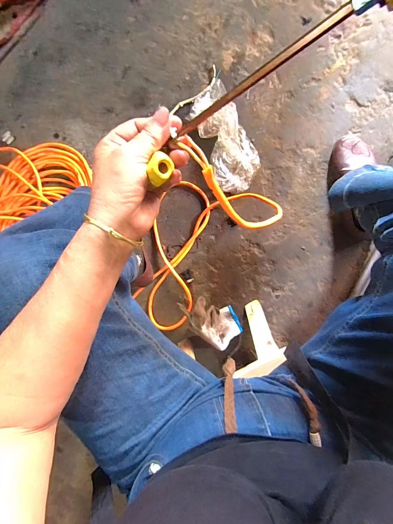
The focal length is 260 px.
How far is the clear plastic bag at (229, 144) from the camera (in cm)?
63.4
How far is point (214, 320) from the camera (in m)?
0.629
